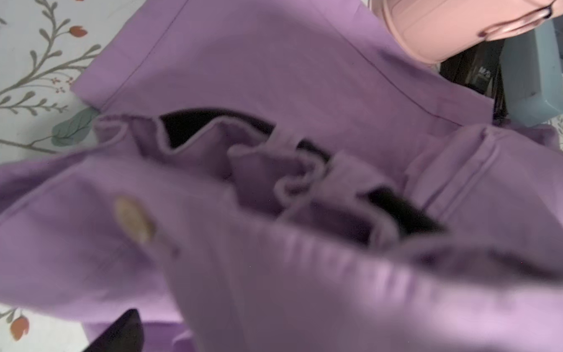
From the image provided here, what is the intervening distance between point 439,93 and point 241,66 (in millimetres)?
175

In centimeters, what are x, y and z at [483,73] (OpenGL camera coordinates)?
(17.5, 8.4, -25.0)

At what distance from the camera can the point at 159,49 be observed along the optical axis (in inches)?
6.99

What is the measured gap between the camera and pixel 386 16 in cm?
23.2

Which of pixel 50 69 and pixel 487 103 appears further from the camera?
pixel 487 103

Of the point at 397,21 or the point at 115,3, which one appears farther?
the point at 397,21

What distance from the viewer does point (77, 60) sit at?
0.159 m

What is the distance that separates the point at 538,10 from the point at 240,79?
0.193 meters

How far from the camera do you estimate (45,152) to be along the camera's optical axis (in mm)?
150

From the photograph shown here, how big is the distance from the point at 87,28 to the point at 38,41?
0.026 metres

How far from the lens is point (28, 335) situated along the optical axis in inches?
5.59

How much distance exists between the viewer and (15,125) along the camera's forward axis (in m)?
0.145

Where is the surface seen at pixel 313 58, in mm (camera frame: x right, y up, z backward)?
(24, 85, -218)

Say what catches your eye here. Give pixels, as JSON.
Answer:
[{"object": "waistband", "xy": [303, 192]}]

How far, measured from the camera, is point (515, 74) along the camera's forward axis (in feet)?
0.812

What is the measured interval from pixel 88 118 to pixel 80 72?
0.087 feet

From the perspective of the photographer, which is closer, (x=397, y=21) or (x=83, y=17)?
(x=83, y=17)

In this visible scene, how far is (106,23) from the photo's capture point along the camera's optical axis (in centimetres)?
16.6
